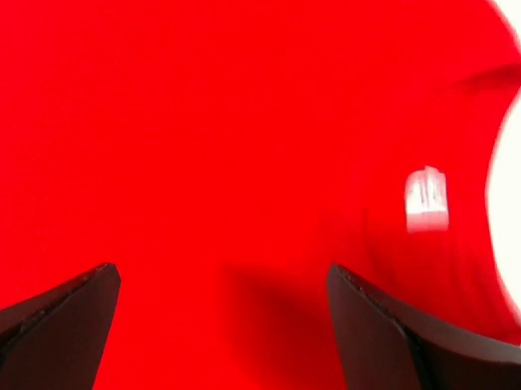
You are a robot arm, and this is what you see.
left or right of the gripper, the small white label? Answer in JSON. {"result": "right"}
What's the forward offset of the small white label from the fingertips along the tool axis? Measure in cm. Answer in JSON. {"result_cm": 8.8}
